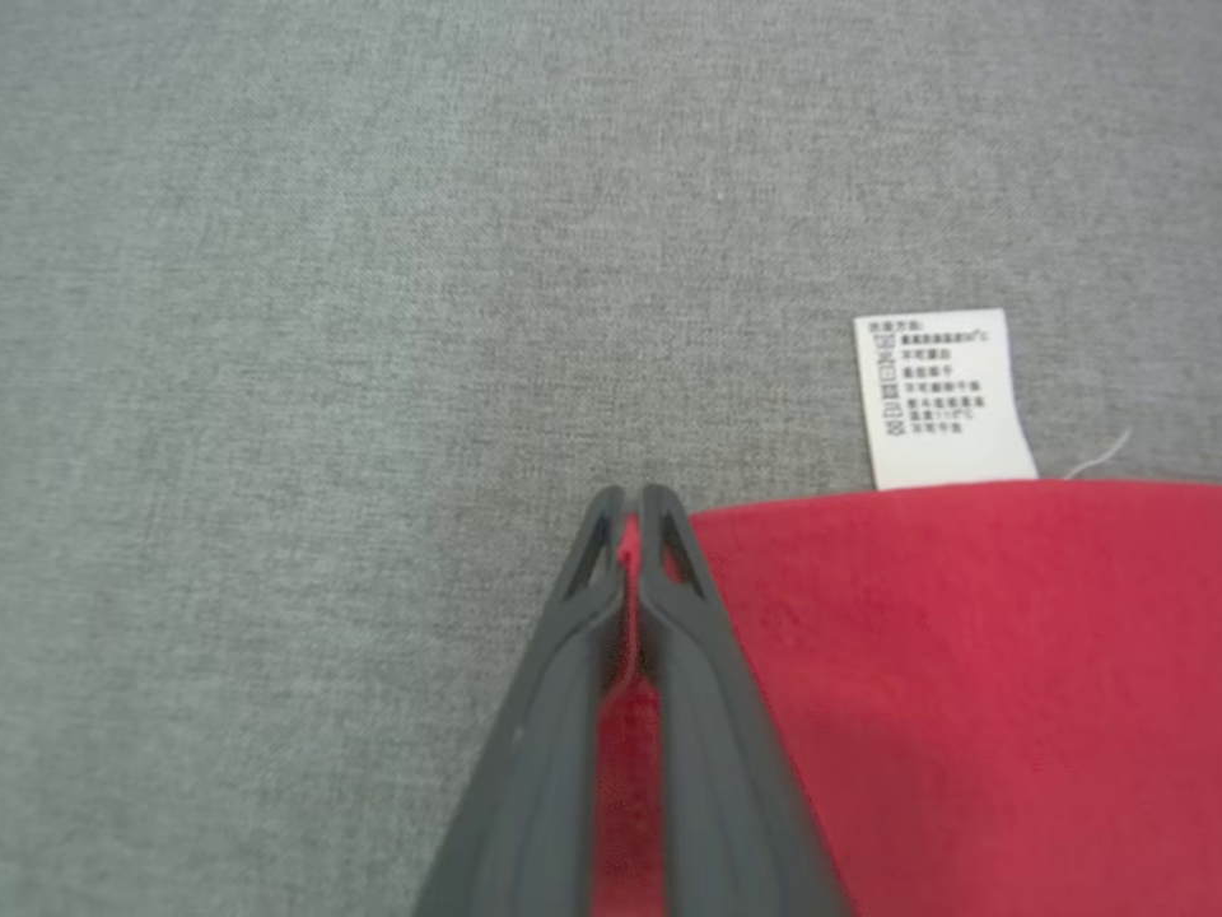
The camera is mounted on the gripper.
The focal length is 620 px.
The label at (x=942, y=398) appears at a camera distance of 101 mm.
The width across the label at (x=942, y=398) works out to 25 mm.
